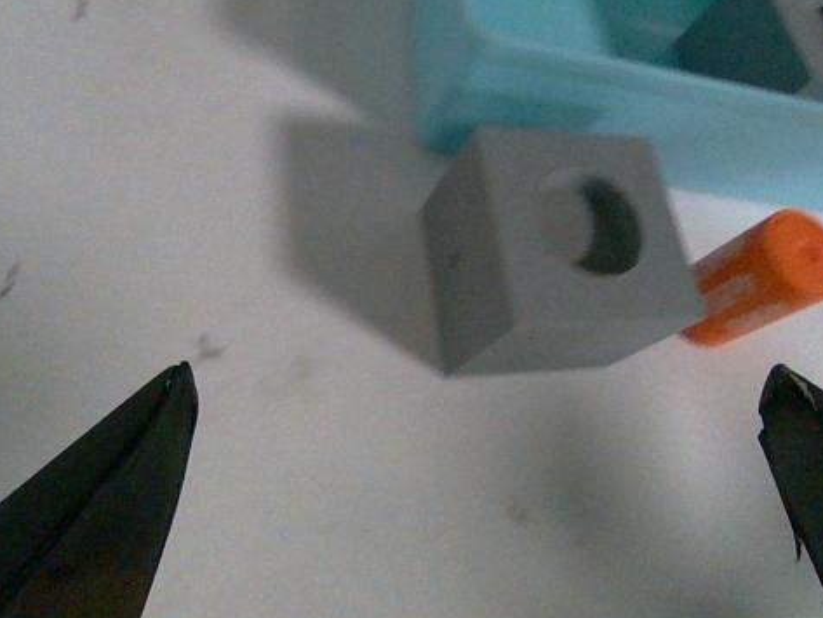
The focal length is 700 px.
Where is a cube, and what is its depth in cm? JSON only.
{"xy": [559, 267], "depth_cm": 27.5}
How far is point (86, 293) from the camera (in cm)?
29.9
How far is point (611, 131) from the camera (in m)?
0.356
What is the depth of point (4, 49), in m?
0.339
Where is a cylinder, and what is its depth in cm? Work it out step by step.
Position in the image: (778, 268)
Edge pixels: (737, 237), (774, 320)
Apparent size = √((774 − 737)² + (320 − 237)²) = 91 px
Actual size ≈ 4.3 cm
Depth = focal length × actual size / apparent size = 700 × 4.3 / 91 = 33.1 cm
